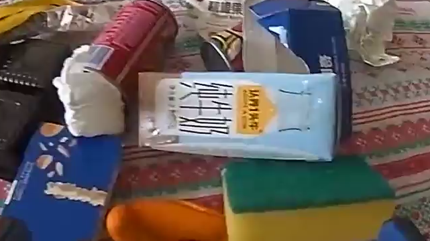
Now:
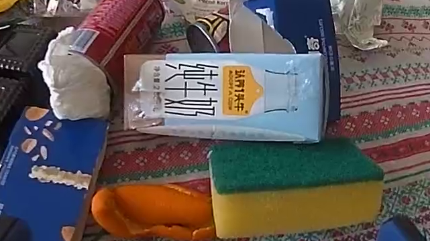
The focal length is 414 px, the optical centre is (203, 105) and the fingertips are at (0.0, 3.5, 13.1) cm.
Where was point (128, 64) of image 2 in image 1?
[143, 81]
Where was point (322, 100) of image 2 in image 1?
[334, 119]
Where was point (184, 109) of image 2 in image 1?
[198, 127]
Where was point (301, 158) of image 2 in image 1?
[314, 176]
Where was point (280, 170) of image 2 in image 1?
[293, 188]
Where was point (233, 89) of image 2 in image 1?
[247, 108]
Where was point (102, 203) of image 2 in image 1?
[117, 220]
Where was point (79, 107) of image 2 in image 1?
[94, 124]
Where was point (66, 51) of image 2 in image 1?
[81, 68]
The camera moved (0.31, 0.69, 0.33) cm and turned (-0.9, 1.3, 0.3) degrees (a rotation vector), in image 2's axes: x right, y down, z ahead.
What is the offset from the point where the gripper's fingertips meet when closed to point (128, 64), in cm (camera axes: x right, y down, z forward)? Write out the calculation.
Match in image 1: (143, 81)
Lens distortion: too large to triangulate
Depth ≈ 24.6 cm
Right of the camera = (x − centre x) × depth ÷ focal length = (128 − 203) × 24.6 ÷ 414 = -4.5 cm
Down from the camera = (y − centre y) × depth ÷ focal length = (64 − 105) × 24.6 ÷ 414 = -2.4 cm
From the fingertips = (right, down, depth) − fingertips = (-4.5, -2.4, 24.6) − (0.0, 3.5, 13.1) = (-4.5, -5.9, 11.5) cm
If I closed now, would that point be between the fingertips? no
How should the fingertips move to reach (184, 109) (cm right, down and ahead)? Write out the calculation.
Match in image 1: (198, 127)
Lens distortion: small
With the camera's turn undone = (198, 127) rotated by (0.9, -1.3, -0.3) degrees = (189, 121)
Shift in y = 121 − 109 = 12 px
Pixels from centre = 121 − 105 = 16 px
Depth = (focal length × move down − pixels from centre × move ahead) ÷ shift = (414 × 0.69 − 16 × 0.33) ÷ 12 = (285.66 − 5.28) ÷ 12 = 280.38 ÷ 12 = 23.4 cm
Right of the camera = (x − centre x) × depth ÷ focal length = (184 − 203) × 23.4 ÷ 414 = -1.1 cm
Down from the camera = (y − centre y) × depth ÷ focal length = (109 − 105) × 23.4 ÷ 414 = 0.2 cm
From the fingertips = (right, down, depth) − fingertips = (-1.1, 0.2, 23.4) − (0.0, 3.5, 13.1) = (-1.1, -3.3, 10.3) cm
If I closed now, would that point be between the fingertips? no
